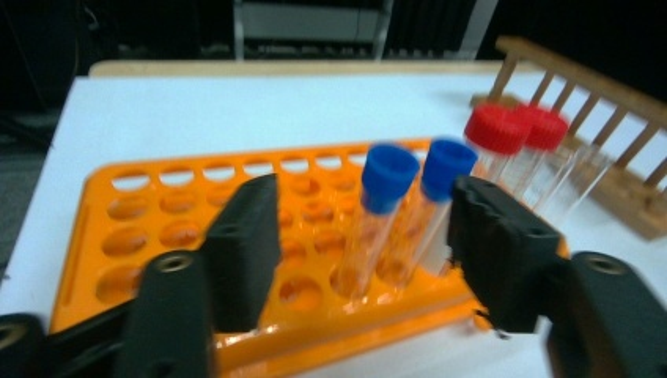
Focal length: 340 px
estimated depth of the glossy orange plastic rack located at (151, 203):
0.170 m.
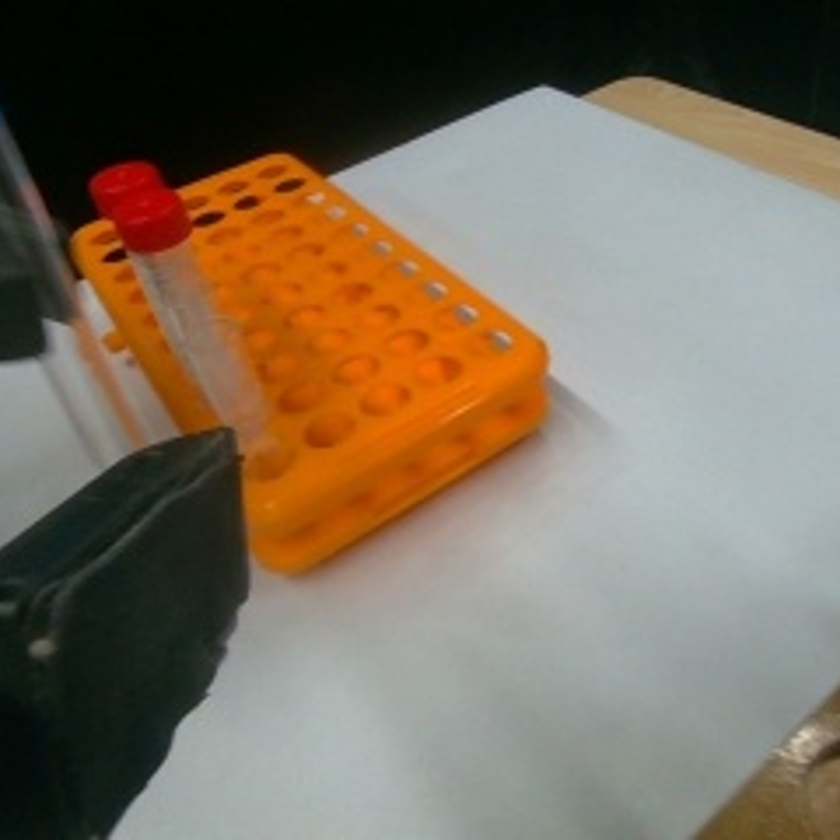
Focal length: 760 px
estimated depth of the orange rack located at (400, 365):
0.280 m.
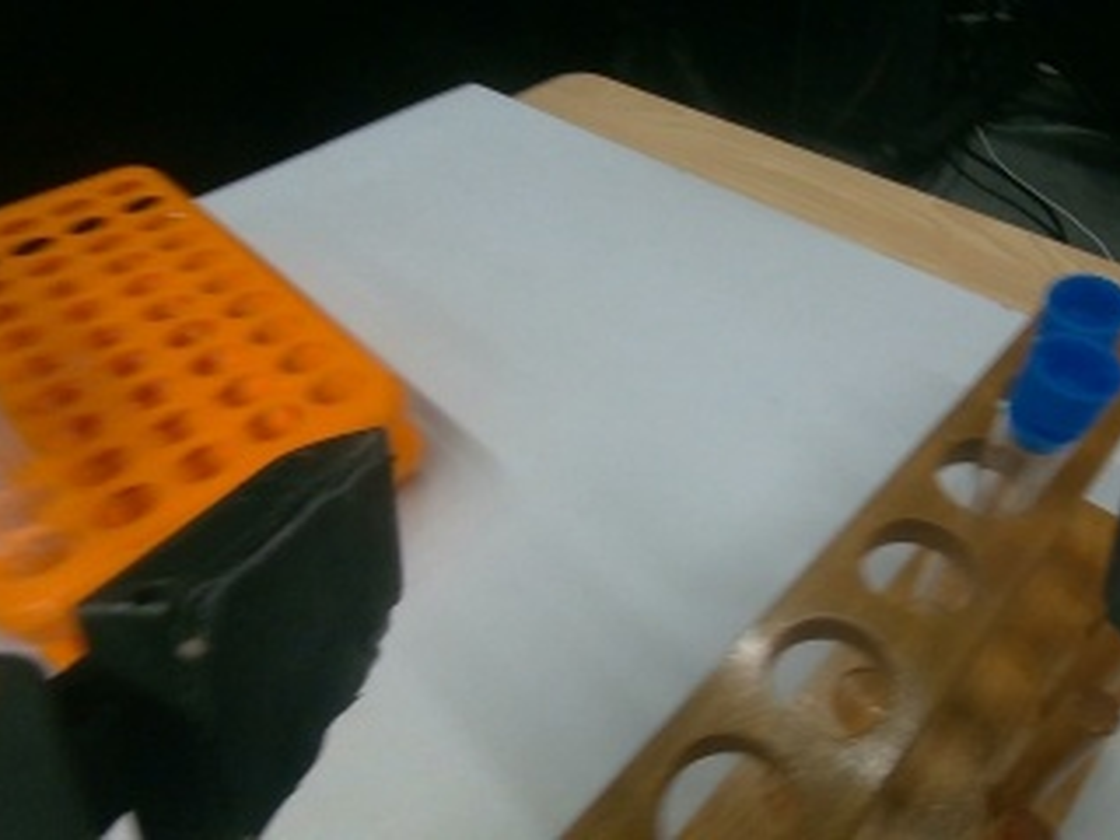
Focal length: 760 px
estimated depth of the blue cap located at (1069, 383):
0.134 m.
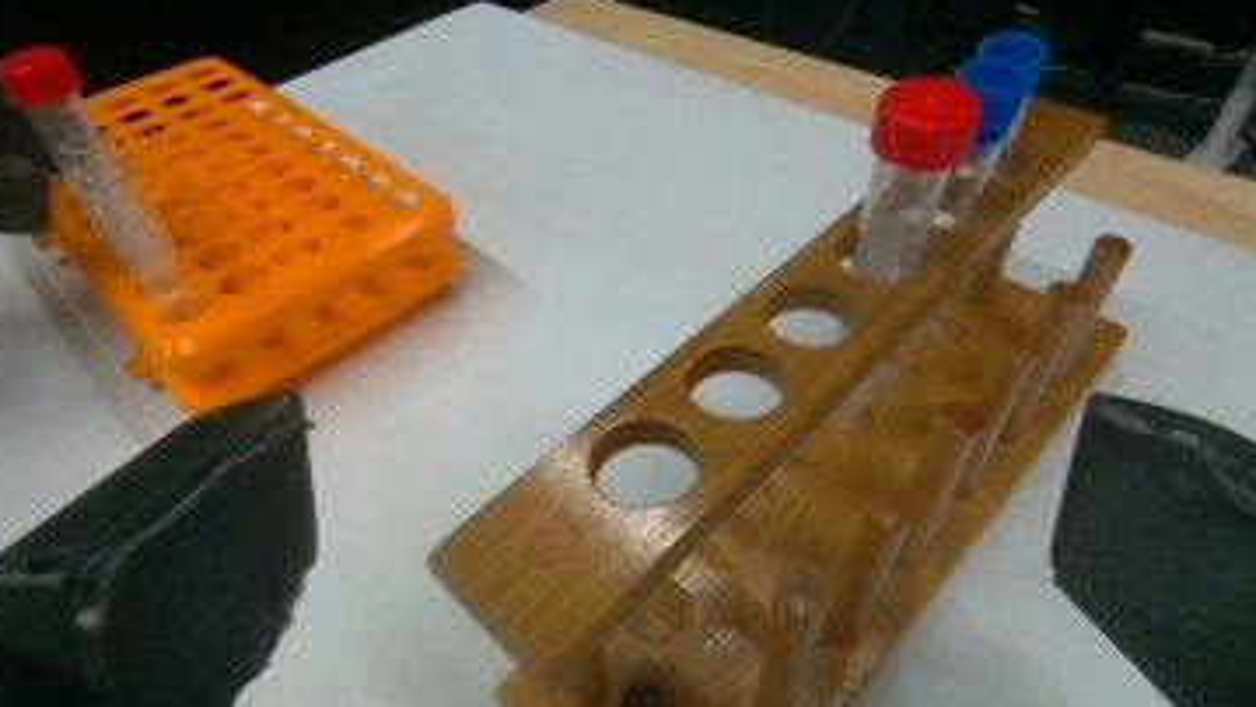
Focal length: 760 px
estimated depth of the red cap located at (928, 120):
0.155 m.
